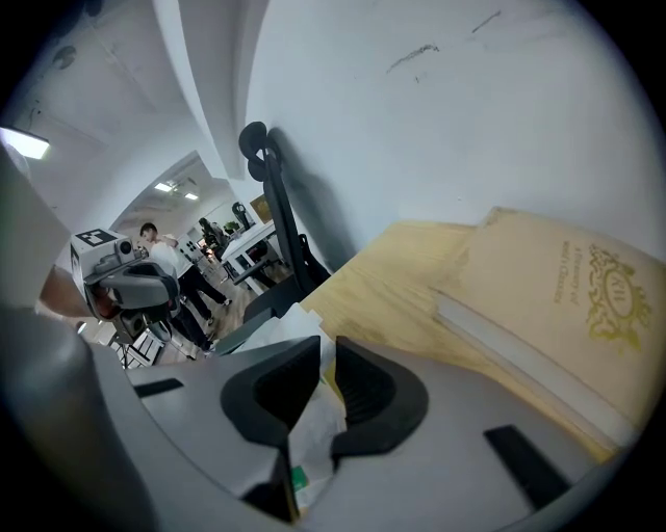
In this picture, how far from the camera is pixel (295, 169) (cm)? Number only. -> 54.4
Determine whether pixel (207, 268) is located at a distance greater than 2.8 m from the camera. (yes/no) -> Yes.
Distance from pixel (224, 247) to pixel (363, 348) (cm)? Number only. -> 436.0
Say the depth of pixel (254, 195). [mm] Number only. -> 1928
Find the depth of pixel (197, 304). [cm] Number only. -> 205.8
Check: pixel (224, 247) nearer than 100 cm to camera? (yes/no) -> No.
